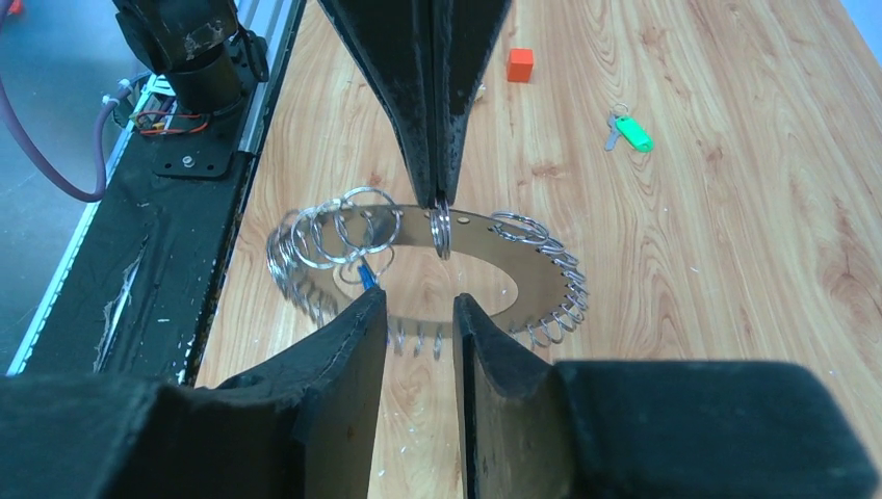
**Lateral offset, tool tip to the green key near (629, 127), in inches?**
8.2 in to the right or so.

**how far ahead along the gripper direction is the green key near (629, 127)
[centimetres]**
About 31.7 cm.

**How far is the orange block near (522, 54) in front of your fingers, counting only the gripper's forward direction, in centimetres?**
39.4 cm more.

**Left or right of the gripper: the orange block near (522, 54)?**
My answer: right.

